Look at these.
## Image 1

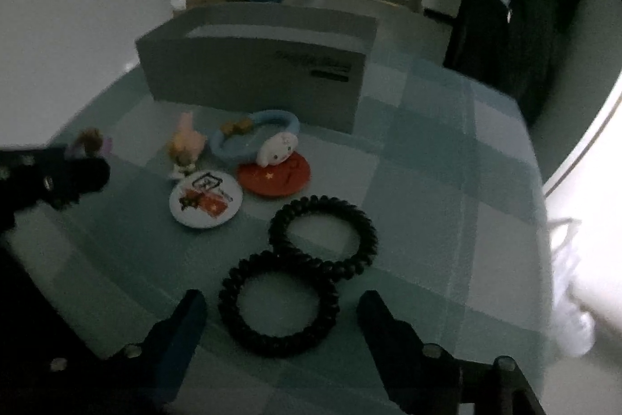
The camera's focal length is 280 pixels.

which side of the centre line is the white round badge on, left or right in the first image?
left
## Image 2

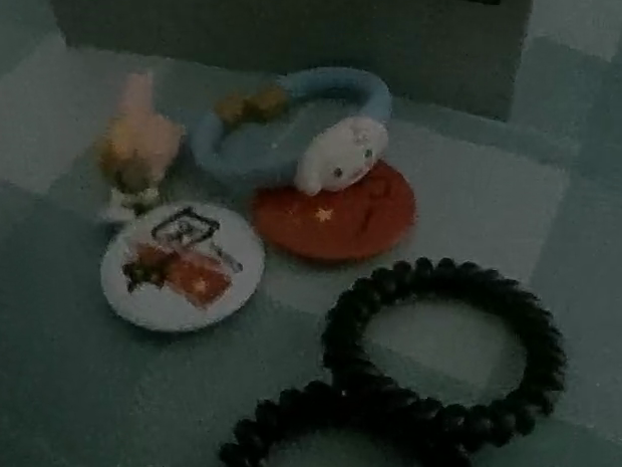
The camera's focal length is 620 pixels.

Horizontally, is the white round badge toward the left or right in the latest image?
left
